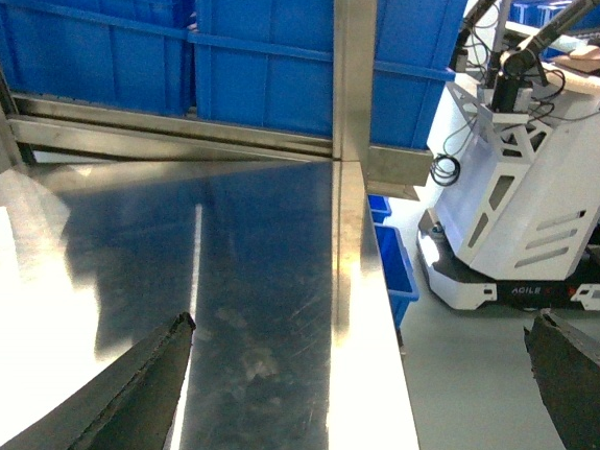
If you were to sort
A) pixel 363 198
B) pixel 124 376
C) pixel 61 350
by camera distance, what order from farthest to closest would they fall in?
1. pixel 363 198
2. pixel 61 350
3. pixel 124 376

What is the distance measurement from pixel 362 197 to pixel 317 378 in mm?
340

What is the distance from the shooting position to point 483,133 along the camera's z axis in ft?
4.811

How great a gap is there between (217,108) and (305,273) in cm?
46.8

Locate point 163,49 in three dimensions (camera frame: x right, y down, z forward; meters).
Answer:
(-0.257, -0.331, 0.801)

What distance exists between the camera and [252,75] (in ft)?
2.515

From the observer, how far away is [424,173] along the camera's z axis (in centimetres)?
80.3

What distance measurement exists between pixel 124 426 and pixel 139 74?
34.39 inches

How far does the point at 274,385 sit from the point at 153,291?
0.179 metres

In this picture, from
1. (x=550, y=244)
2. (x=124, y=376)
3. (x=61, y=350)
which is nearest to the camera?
(x=124, y=376)

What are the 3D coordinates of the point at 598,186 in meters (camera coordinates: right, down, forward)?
(0.960, -0.125, 1.292)

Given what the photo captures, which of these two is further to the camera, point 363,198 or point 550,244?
point 550,244

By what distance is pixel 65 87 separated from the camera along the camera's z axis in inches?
33.64

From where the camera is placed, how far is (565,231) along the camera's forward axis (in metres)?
1.360

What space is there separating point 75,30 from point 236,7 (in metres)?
0.320

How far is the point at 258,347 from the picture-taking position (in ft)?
1.207

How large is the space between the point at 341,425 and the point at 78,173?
618mm

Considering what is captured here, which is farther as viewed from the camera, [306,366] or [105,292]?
[105,292]

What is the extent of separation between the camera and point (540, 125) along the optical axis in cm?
125.9

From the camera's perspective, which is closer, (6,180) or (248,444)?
(248,444)

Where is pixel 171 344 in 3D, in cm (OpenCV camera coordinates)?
(-2.6, 2.5, 8.7)

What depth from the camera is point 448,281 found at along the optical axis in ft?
4.890

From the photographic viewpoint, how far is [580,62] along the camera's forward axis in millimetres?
1341
